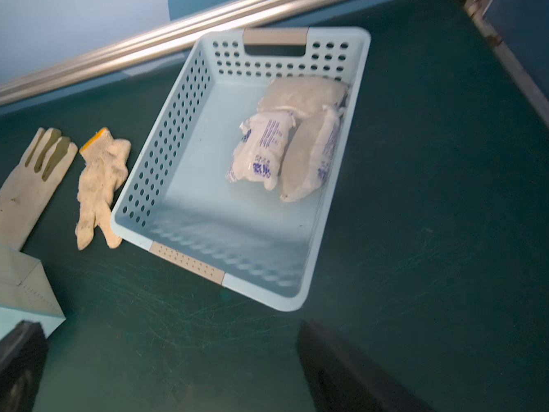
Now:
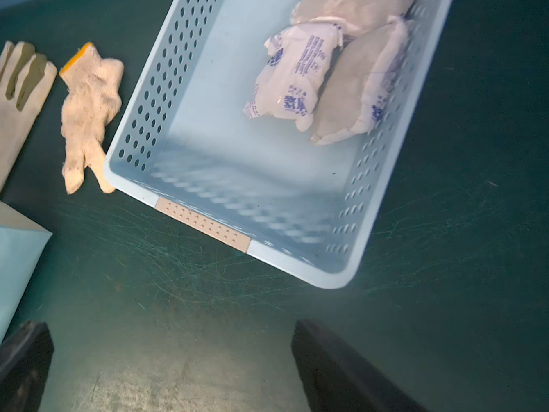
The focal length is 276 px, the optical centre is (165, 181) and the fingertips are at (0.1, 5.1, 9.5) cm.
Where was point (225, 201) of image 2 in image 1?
[213, 251]
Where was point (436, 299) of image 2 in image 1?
[398, 334]
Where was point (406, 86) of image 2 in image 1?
[335, 153]
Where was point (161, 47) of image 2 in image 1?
[158, 129]
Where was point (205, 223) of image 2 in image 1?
[188, 261]
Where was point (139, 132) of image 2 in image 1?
[140, 193]
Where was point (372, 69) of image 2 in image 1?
[315, 142]
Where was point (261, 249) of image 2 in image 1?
[234, 280]
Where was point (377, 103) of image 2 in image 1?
[321, 167]
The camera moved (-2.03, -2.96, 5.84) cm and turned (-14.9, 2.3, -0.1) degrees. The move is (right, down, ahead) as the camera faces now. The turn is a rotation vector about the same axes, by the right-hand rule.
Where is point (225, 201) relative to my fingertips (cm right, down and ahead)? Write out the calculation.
Match in image 1: (213, 251)
Lens distortion: small
Corrected for the turn = (213, 251) rotated by (14.9, -2.3, 0.1) degrees = (200, 178)
Shift in x = 200 - 225 = -25 px
Pixels from centre = 200 - 165 = 35 px
Depth = (focal length × move right - pixels from centre × move ahead) / shift = (276 × (-2.03) - 35 × 5.84) / (-25) = (-560.28 - 204.4) / (-25) = -764.68 / (-25) = 30.6 cm
Right of the camera ≈ 6.7 cm
Down from the camera ≈ 2.0 cm
From the fingertips = (right, down, depth) - fingertips = (6.7, 2.0, 30.6) - (0.1, 5.1, 9.5) = (6.6, -3.1, 21.1) cm
Would closing now pinch that exact spot? no
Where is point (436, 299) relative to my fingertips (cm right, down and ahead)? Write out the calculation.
Match in image 1: (398, 334)
Lens distortion: small
Corrected for the turn = (398, 334) rotated by (14.9, -2.3, 0.1) degrees = (358, 248)
Shift in x = 358 - 436 = -78 px
Pixels from centre = 358 - 165 = 193 px
Depth = (focal length × move right - pixels from centre × move ahead) / shift = (276 × (-2.03) - 193 × 5.84) / (-78) = (-560.28 - 1127.12) / (-78) = -1687.4 / (-78) = 21.6 cm
Right of the camera ≈ 21.2 cm
Down from the camera ≈ 8.8 cm
From the fingertips = (right, down, depth) - fingertips = (21.2, 8.8, 21.6) - (0.1, 5.1, 9.5) = (21.1, 3.7, 12.1) cm
Would closing now pinch that exact spot? no
